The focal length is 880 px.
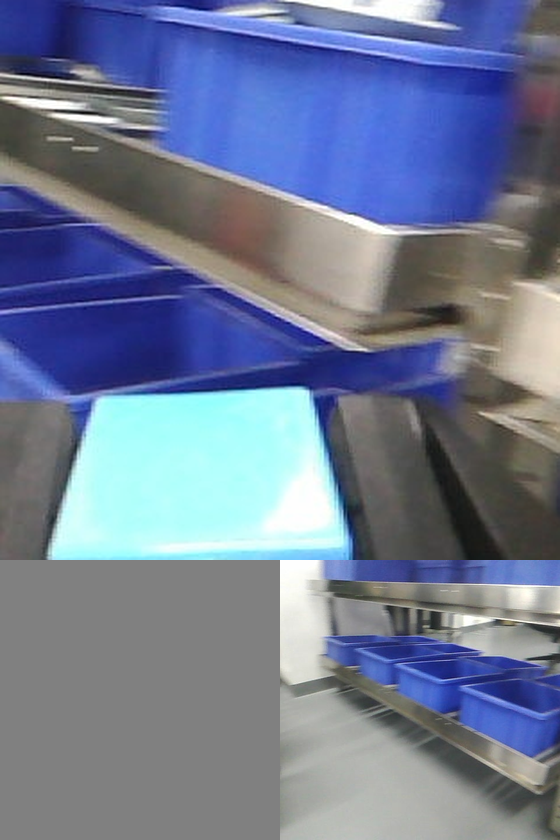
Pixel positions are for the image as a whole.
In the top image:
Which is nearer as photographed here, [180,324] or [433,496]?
[433,496]

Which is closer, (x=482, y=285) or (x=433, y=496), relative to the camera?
(x=433, y=496)

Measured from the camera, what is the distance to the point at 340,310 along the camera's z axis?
779 mm

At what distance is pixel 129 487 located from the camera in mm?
98

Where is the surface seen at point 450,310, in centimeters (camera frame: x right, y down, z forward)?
(15.4, 2.7, 83.2)

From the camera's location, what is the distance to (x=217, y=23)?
840mm

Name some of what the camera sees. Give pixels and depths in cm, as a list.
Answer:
- light-blue plastic cube (203, 510): 9.5 cm

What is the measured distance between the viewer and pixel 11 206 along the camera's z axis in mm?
2130

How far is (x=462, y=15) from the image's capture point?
149.8 cm

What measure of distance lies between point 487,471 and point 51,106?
1147mm

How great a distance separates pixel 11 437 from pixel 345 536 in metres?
0.040

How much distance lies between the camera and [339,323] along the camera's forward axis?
770mm

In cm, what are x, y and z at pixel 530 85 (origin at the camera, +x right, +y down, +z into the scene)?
(19.8, -15.6, 72.3)

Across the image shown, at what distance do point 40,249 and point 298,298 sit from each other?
1256 millimetres

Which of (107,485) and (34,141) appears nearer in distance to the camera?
(107,485)

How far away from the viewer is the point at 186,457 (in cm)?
10.4

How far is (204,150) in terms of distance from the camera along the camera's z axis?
3.034ft

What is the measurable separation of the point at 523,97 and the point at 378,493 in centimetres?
67.3
